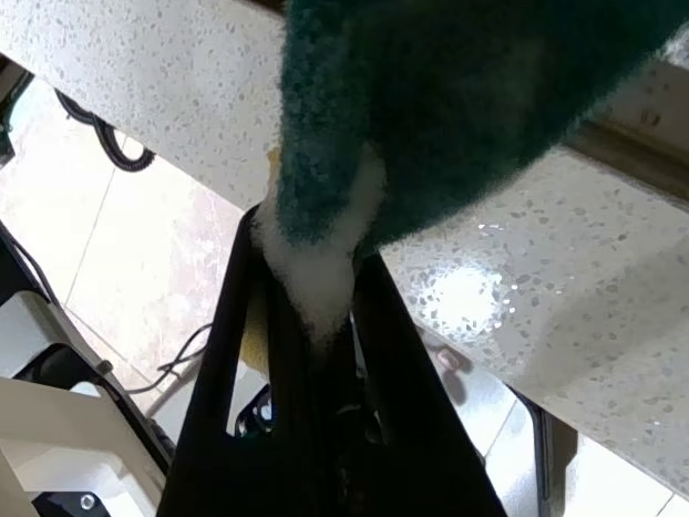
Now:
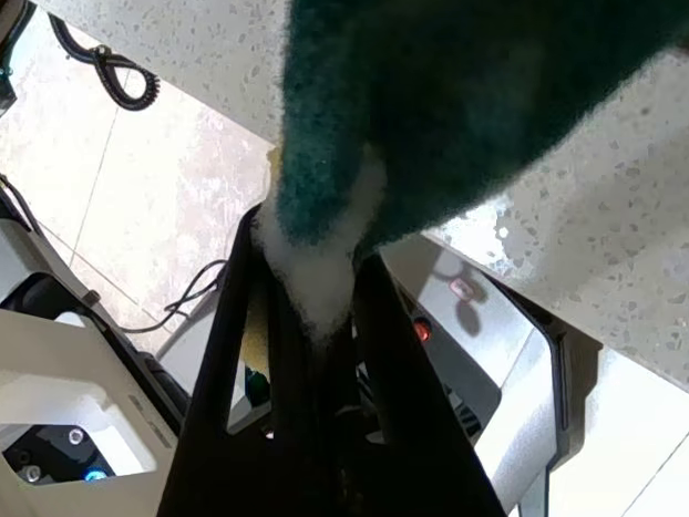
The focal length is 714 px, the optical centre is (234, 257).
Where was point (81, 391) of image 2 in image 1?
[99, 460]
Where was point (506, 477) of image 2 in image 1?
out of view
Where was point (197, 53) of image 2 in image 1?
[224, 156]
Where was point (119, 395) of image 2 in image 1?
[133, 464]
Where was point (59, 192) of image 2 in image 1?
[53, 247]
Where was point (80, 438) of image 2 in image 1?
[91, 504]
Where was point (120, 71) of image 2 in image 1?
[119, 133]
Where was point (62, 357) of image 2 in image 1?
[84, 427]
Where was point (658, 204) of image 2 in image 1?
[633, 317]
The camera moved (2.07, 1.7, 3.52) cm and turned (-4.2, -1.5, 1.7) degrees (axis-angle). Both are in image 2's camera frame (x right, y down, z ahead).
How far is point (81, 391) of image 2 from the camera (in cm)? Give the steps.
Match in image 1: (99, 460)
Lens distortion: small
Corrected for the turn = (99, 460) rotated by (4.2, 1.5, -1.7) degrees = (126, 407)
Parallax in x = 126 − 81 = 45 px
Pixels from centre = 126 − 234 = -108 px
Depth = (focal length × move right − pixels from centre × move ahead) ÷ parallax = (714 × 2.07 − (-108) × 3.52) ÷ 45 = (1477.98 − (-380.16)) ÷ 45 = 1858.14 ÷ 45 = 41.3 cm
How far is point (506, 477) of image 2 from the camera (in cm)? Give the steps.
Match in image 1: out of view, so can't triangulate
Estimated depth ≈ 100.3 cm
